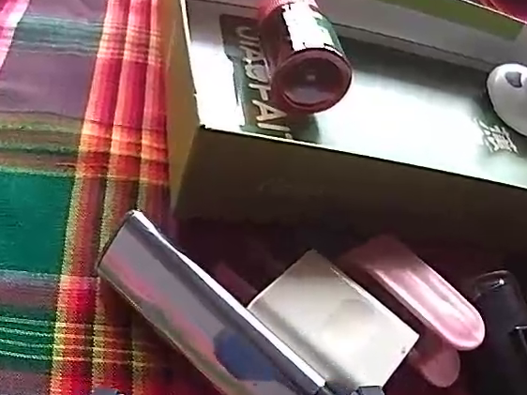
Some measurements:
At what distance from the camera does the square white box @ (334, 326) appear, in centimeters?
Roughly 14.7 cm from the viewpoint.
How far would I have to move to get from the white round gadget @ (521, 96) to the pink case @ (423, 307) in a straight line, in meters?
Approximately 0.175 m.
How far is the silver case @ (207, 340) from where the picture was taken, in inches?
5.5 in or so.
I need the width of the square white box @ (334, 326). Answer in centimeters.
Approximately 3.9 cm.
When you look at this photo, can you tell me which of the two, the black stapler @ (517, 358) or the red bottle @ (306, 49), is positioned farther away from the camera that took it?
The red bottle is further.
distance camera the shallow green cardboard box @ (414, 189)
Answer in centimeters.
I'd say 17.4 cm.
